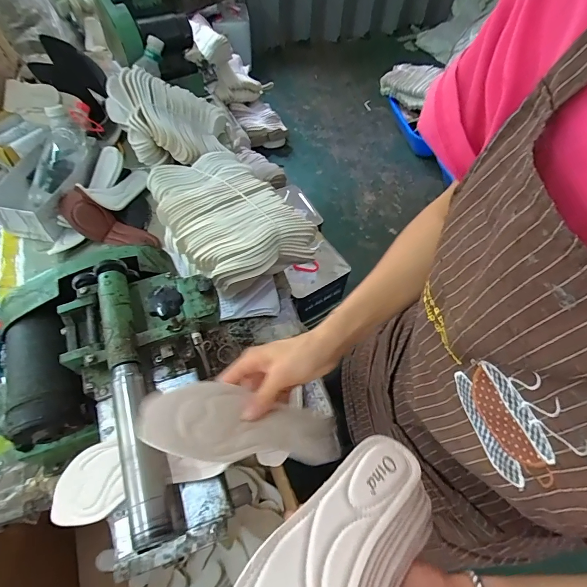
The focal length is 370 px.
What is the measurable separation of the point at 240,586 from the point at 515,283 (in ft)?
0.786

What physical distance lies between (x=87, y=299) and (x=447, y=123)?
453 mm

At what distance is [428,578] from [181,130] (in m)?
1.024

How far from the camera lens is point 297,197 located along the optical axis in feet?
4.785

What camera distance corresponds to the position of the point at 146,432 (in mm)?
309

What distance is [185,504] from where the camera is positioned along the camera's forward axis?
0.378 metres

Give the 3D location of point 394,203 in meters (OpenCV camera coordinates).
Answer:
(0.543, -0.482, 1.996)

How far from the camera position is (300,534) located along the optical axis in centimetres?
24.3

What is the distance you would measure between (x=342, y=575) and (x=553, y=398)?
168 millimetres

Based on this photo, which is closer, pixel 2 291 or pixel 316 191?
pixel 2 291

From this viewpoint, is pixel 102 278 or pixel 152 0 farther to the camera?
pixel 152 0

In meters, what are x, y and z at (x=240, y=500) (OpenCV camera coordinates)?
(-0.058, 0.224, 0.393)

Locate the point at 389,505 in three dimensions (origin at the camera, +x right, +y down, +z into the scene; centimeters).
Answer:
(7.0, 15.6, 26.9)

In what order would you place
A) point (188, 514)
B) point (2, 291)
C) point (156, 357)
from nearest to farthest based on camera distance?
point (188, 514) → point (156, 357) → point (2, 291)

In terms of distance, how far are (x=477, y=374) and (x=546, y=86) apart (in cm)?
18.3

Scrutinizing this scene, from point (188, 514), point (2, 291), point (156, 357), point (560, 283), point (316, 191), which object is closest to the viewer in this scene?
point (560, 283)

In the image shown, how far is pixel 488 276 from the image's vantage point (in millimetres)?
211

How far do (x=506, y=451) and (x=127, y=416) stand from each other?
347mm

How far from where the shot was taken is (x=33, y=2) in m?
1.829

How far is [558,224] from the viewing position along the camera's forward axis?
169mm

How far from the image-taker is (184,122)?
95.6 cm

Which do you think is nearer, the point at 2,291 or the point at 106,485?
the point at 106,485

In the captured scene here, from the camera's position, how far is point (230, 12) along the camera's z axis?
232.4 centimetres
